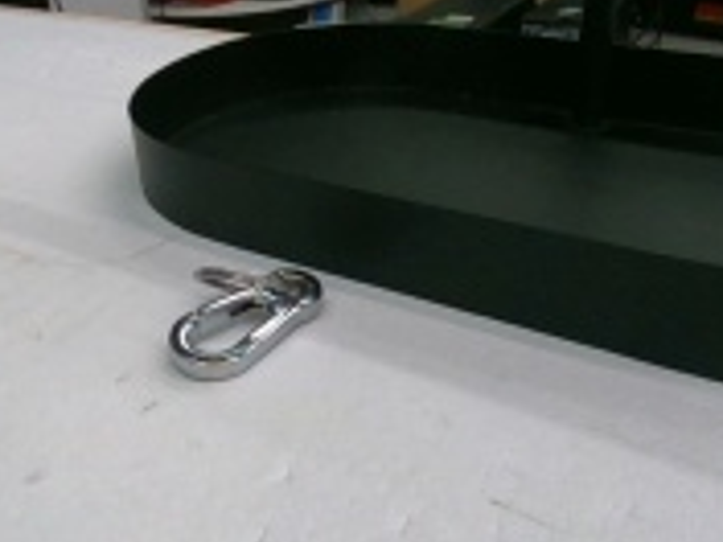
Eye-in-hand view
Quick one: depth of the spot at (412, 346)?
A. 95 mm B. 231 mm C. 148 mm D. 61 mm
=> B.
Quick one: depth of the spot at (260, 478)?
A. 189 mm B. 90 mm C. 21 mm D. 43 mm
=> A.
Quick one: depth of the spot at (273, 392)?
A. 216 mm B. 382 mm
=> A.
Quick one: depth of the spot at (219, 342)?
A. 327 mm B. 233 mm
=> B.
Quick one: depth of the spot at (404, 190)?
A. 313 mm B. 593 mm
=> A.
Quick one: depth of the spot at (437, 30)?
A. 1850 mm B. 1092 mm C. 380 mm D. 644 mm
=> C.
